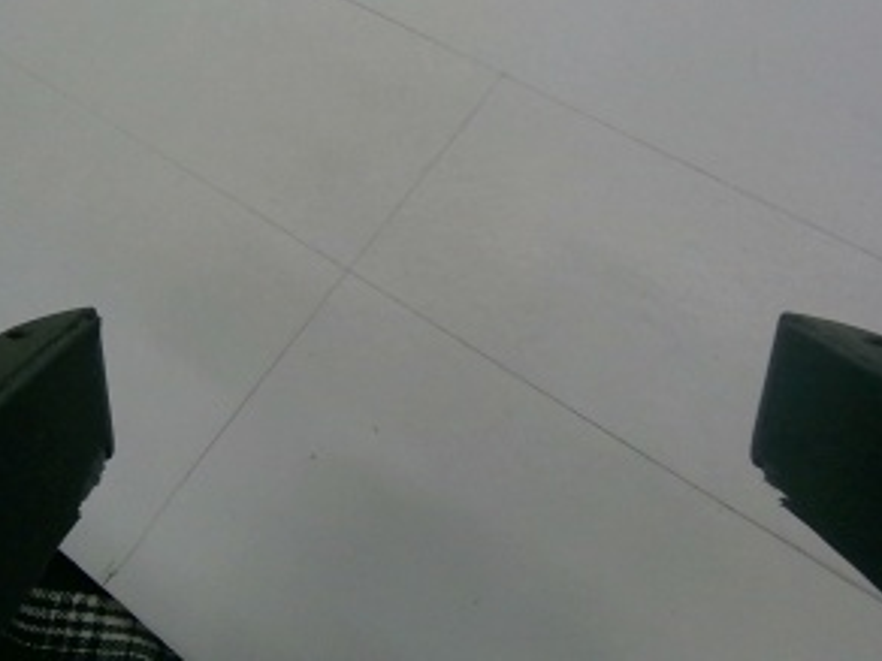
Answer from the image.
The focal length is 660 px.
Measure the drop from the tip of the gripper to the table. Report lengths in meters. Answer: 0.077
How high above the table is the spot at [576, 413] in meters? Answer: 0.000
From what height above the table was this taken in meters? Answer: 0.183
